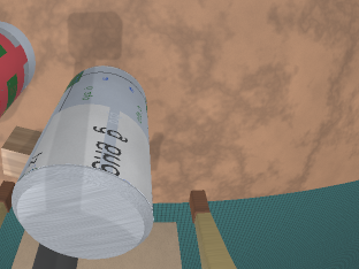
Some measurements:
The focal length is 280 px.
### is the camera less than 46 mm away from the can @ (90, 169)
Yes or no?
no

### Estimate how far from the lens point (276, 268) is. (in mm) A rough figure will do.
2226

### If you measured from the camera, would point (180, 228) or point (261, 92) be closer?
point (261, 92)

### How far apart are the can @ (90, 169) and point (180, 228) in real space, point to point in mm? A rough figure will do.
1661

